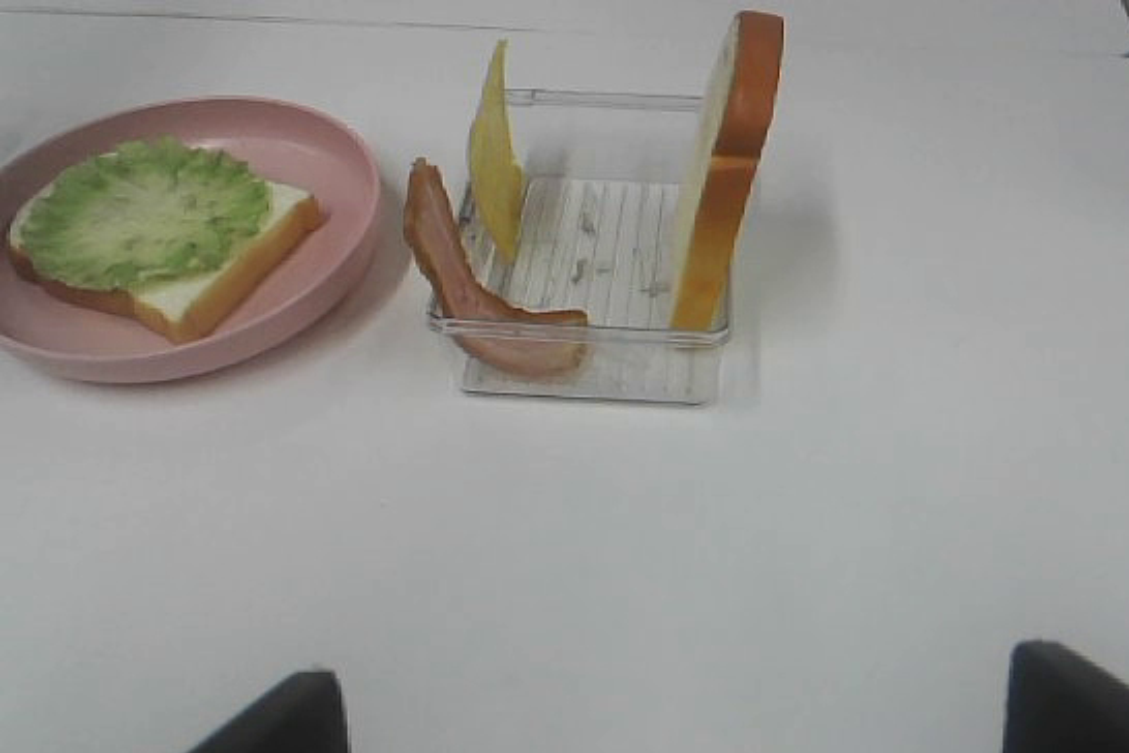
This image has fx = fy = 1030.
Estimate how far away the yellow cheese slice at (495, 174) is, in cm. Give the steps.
Real span ≈ 8.7 cm
Edge pixels: (485, 81), (505, 260)
Span in the image = √((505 − 485)² + (260 − 81)²) = 180 px
Depth = focal length × real span / span in the image = 1030 × 8.7 / 180 = 49.8 cm
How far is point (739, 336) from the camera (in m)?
0.511
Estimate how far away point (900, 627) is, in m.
0.405
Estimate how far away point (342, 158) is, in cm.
56.9
